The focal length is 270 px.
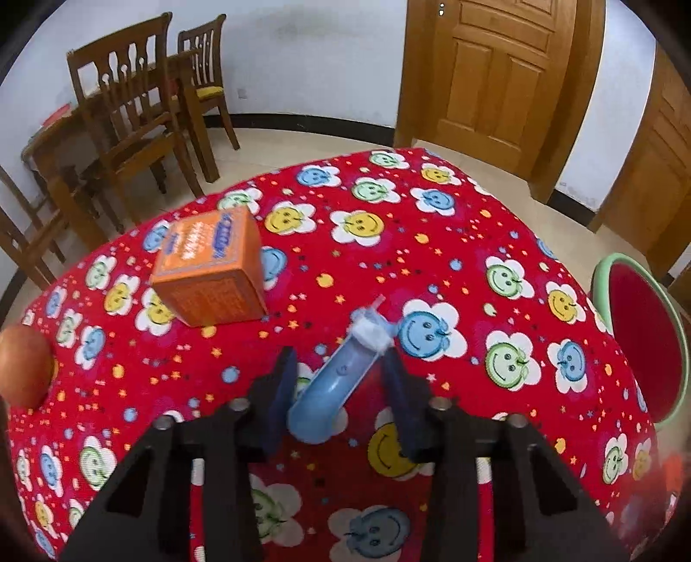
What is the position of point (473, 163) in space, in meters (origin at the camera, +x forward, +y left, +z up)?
(1.348, -0.792, 0.745)

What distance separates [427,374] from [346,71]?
1.59m

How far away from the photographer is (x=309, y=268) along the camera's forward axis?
0.16 meters

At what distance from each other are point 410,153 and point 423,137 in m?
1.51

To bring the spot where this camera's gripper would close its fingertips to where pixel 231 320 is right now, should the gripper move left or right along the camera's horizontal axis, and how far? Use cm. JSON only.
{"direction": "left", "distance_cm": 5.8}

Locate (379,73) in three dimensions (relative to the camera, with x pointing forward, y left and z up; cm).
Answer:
(107.0, -19.4, 113.2)

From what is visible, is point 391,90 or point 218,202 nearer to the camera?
point 218,202

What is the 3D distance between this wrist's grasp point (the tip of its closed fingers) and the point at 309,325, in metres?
0.02

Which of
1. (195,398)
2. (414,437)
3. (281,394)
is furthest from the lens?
(195,398)

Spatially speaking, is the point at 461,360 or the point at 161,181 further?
the point at 161,181

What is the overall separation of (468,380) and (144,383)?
0.17m

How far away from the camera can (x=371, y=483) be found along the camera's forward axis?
9.0 cm

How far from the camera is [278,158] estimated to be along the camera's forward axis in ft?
4.36

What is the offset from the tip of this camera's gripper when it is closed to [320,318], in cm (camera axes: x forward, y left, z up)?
(0.8, 1.2, 1.8)

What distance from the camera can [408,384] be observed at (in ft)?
0.29

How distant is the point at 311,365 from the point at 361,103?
1.57 meters

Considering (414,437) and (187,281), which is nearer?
(414,437)

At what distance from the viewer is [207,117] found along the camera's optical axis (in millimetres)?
1620

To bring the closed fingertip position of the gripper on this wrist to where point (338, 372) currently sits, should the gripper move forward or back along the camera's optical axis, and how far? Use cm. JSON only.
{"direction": "back", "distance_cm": 2.1}

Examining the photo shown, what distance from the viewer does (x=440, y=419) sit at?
0.07 m

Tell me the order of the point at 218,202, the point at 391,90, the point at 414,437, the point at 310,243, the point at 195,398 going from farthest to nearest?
the point at 391,90 > the point at 218,202 > the point at 310,243 > the point at 195,398 > the point at 414,437

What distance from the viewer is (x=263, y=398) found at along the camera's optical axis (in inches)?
3.18

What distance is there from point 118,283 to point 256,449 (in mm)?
182

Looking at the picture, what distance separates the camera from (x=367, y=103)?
4.086 feet

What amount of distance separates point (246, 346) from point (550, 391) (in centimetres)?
17.0

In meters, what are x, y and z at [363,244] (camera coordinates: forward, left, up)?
(0.170, -0.014, 0.027)

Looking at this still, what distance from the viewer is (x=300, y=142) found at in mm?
1446
